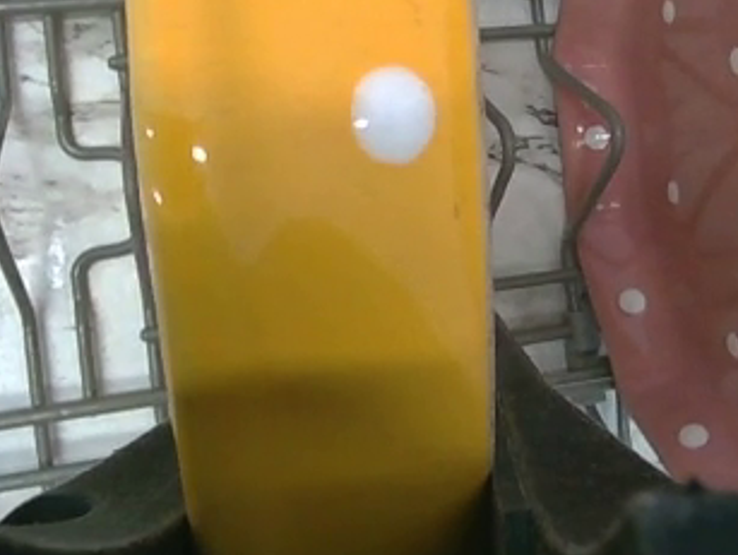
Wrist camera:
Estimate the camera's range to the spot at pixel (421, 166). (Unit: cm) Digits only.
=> 7.5
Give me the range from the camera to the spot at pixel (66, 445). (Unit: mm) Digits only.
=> 246
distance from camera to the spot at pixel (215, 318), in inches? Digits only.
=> 3.0
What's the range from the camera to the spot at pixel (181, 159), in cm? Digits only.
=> 7.2
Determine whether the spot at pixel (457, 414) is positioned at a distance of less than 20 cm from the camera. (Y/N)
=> Y.
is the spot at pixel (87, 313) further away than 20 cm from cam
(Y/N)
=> Y.
